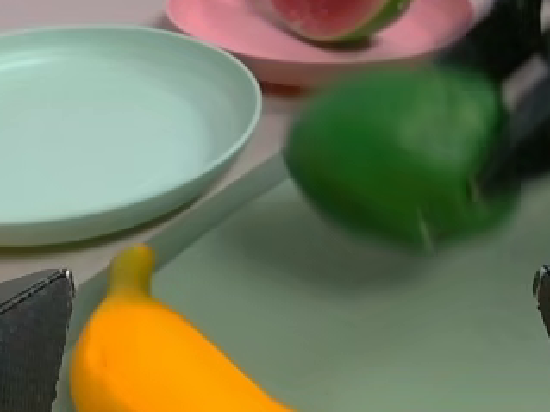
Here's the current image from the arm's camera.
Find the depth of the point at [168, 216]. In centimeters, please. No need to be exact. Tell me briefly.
Approximately 28 centimetres.

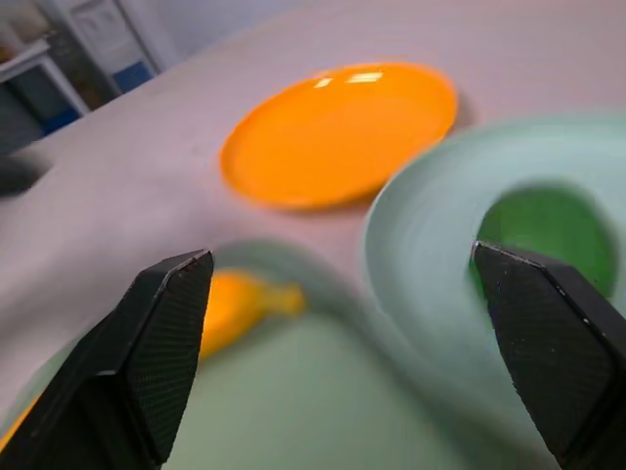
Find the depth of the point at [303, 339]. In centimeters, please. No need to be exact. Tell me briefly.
Approximately 20 centimetres.

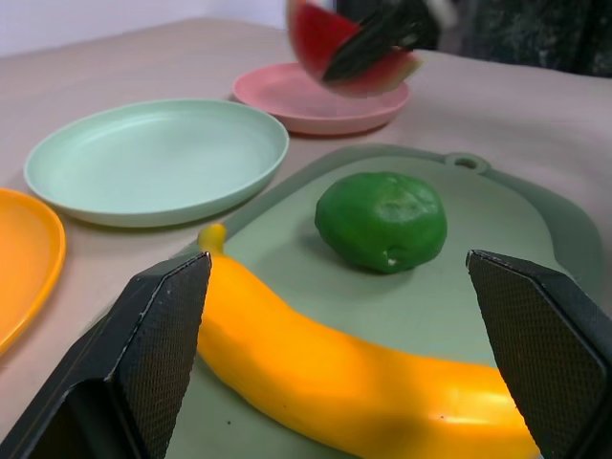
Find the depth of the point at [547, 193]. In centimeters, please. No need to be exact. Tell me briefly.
Approximately 29 centimetres.

